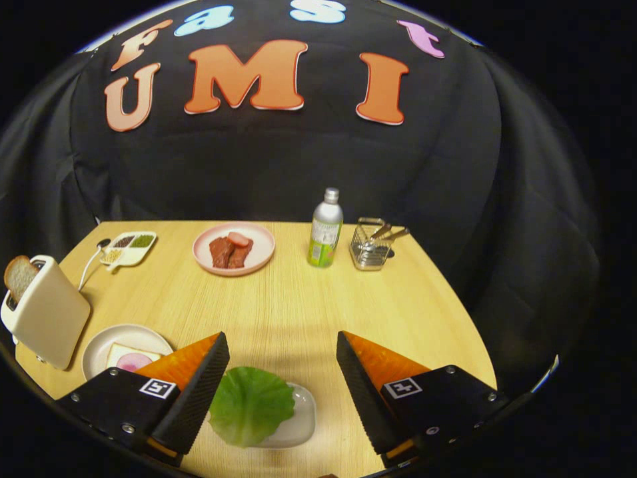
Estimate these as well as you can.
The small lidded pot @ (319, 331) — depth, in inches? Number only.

no small lidded pot visible

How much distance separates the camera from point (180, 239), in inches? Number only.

21.1

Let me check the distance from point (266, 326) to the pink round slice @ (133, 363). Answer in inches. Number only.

9.4

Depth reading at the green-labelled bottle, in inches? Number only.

16.8

